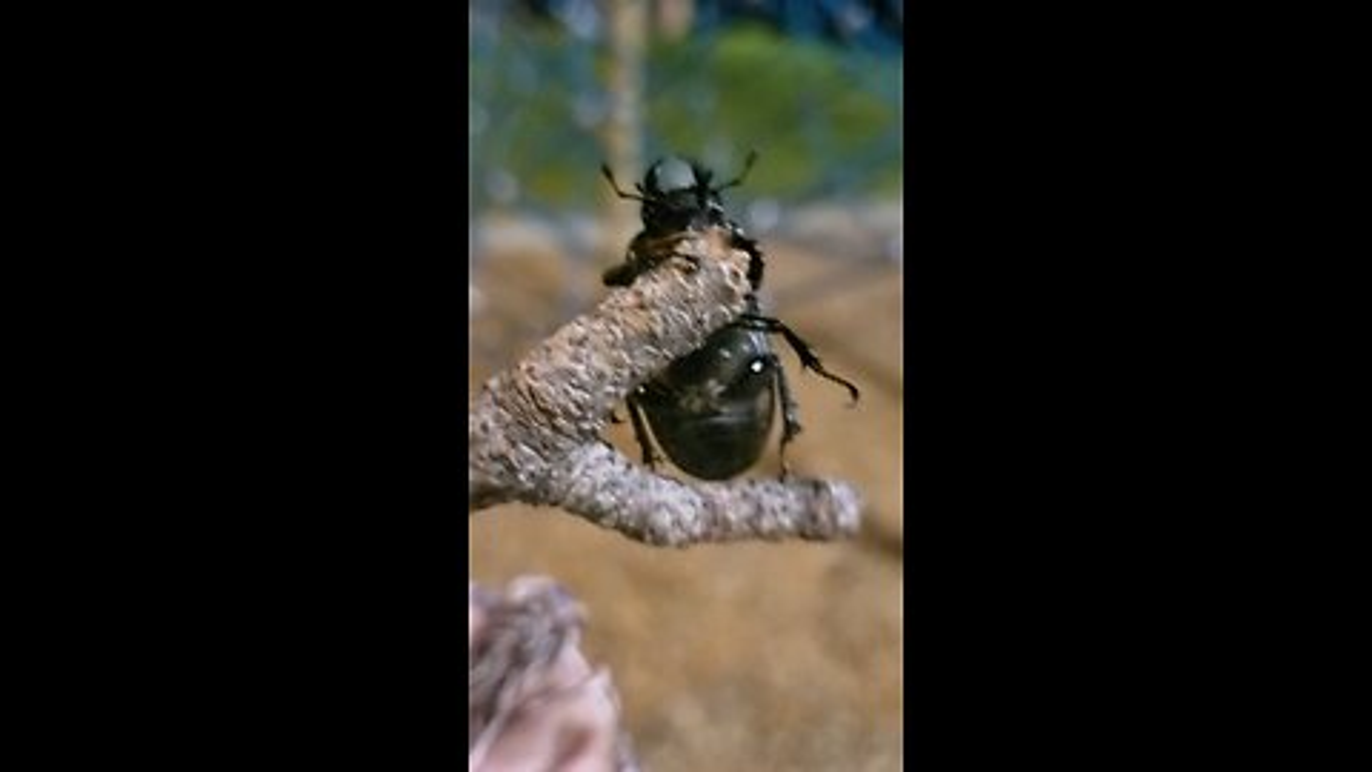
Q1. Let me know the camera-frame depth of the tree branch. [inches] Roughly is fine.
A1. I'd say 10 in.

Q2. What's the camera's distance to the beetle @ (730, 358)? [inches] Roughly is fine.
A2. Its depth is about 11 in.

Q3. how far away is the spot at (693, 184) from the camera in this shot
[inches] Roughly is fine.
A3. Estimated at 11 in.

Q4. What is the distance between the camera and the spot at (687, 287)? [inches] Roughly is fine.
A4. Looks like 11 in.

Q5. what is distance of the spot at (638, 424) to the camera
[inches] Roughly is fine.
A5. Around 11 in.

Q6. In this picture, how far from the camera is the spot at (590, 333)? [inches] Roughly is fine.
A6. It's 11 in away.

